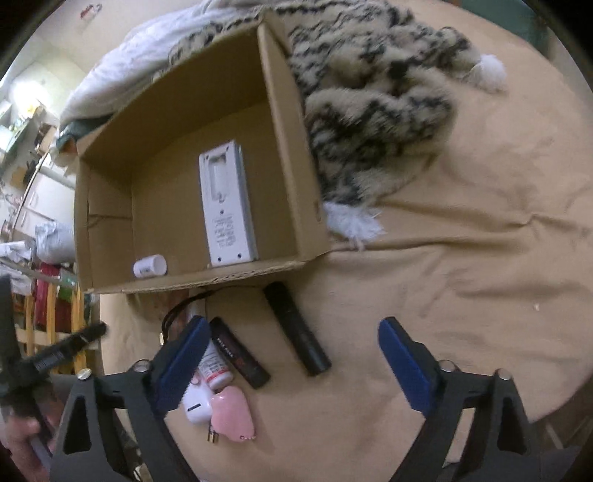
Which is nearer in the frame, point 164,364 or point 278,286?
point 164,364

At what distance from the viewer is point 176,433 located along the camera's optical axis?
18.8cm

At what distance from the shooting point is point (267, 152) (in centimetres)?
21.1

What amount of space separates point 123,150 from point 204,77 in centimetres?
16.1

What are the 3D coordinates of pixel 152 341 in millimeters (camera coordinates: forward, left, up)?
(234, 180, -106)

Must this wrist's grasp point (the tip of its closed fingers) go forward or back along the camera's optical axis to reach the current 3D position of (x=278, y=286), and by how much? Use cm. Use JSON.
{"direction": "forward", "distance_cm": 6.8}

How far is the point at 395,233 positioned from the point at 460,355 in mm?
116

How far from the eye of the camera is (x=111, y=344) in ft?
0.873

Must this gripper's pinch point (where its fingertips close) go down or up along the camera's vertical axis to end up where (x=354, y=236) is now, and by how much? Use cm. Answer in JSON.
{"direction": "up", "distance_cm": 5.4}

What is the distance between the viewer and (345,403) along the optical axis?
0.154 metres

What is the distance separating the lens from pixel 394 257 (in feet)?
0.562

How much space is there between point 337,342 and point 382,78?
0.240 metres

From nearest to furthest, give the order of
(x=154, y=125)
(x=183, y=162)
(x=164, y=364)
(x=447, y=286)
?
(x=164, y=364), (x=447, y=286), (x=154, y=125), (x=183, y=162)

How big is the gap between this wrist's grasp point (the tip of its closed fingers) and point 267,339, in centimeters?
7.5

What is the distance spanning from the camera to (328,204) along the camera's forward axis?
0.195 meters

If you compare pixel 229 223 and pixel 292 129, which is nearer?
pixel 292 129

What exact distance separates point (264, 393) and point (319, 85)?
316mm

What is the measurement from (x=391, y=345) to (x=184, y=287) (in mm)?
125

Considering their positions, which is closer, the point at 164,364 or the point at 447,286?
the point at 164,364

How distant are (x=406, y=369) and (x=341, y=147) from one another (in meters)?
0.179

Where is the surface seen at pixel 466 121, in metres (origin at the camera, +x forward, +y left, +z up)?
(0.173, -0.199, 0.158)

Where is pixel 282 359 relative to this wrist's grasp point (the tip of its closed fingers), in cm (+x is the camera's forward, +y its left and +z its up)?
(5.2, 1.2, -5.1)

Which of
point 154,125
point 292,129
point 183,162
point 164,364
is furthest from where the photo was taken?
point 183,162

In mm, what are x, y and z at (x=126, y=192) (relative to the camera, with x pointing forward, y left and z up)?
(269, 257, 100)

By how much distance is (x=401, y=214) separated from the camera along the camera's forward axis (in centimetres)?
18.0

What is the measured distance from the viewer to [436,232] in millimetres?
164

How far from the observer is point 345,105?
15.5 centimetres
